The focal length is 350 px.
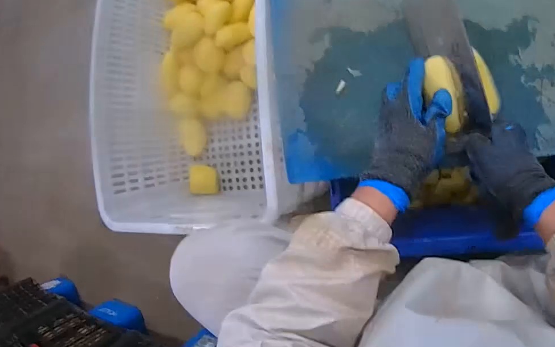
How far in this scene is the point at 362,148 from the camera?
0.451 metres

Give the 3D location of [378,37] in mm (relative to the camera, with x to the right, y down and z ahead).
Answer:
(127, -181, 427)

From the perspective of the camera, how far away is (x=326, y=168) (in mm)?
474

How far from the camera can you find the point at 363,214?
31.7 centimetres

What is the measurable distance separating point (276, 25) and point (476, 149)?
1.070 feet

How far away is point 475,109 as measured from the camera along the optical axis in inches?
13.22

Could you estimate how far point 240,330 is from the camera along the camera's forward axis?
288 mm

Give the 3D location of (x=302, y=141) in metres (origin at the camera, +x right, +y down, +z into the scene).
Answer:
(0.034, -0.044, 0.477)

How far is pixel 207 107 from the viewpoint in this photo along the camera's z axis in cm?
86.1

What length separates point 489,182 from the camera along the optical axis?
0.296 meters

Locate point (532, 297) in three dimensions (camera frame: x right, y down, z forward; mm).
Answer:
(293, 155, 318)

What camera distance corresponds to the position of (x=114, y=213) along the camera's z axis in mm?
673

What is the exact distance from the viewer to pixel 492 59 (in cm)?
36.9
